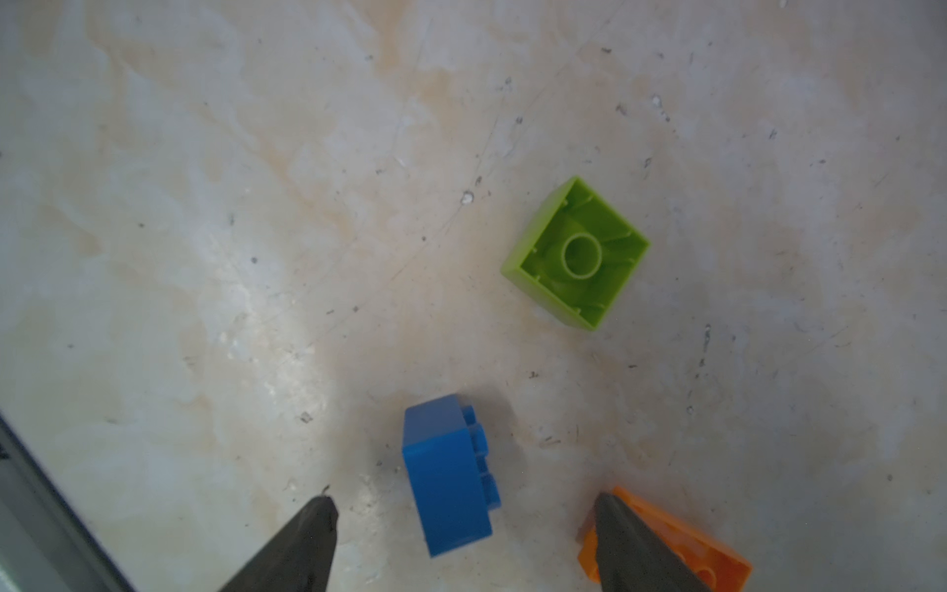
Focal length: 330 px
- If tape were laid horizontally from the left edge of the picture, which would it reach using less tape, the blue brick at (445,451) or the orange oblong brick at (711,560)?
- The blue brick.
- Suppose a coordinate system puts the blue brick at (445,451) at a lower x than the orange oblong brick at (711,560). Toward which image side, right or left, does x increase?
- Right.
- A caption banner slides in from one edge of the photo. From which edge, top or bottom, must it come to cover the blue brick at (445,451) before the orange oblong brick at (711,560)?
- Top.
